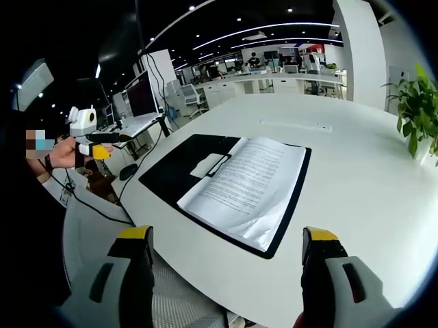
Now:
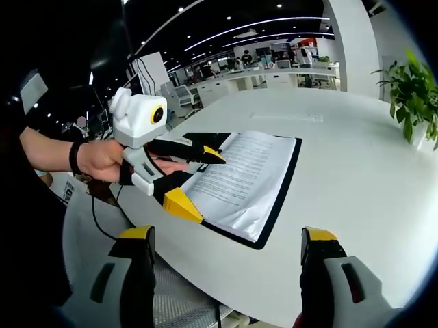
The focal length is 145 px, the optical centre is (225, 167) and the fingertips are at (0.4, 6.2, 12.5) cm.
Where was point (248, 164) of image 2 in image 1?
[258, 172]
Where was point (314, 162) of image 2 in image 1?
[323, 174]
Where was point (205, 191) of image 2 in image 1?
[215, 198]
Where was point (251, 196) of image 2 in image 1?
[262, 206]
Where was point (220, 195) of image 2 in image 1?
[231, 202]
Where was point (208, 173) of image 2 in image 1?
[218, 179]
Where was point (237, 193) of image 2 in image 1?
[247, 202]
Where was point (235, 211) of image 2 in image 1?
[246, 220]
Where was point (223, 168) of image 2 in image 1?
[233, 175]
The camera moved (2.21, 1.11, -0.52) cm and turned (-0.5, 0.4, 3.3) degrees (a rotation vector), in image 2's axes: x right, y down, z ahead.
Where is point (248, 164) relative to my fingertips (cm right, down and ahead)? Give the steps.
In image 1: (258, 172)
Lens distortion: small
With the camera's turn undone = (258, 172) rotated by (0.5, -0.4, -3.3) degrees = (257, 169)
Parallax in x = 257 − 248 = 9 px, too small to triangulate
Depth ≈ 33.3 cm
Right of the camera = (x − centre x) × depth ÷ focal length = (248 − 225) × 33.3 ÷ 145 = 5.3 cm
Down from the camera = (y − centre y) × depth ÷ focal length = (164 − 167) × 33.3 ÷ 145 = -0.7 cm
From the fingertips = (right, down, depth) − fingertips = (5.3, -0.7, 33.3) − (0.4, 6.2, 12.5) = (4.9, -6.9, 20.8) cm
Between the fingers? no
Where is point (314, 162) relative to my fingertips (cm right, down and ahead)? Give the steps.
In image 1: (323, 174)
Lens distortion: too large to triangulate
Depth ≈ 28.7 cm
Right of the camera ≈ 20.4 cm
Down from the camera ≈ -1.1 cm
From the fingertips = (right, down, depth) − fingertips = (20.4, -1.1, 28.7) − (0.4, 6.2, 12.5) = (20.0, -7.3, 16.2) cm
Between the fingers? no
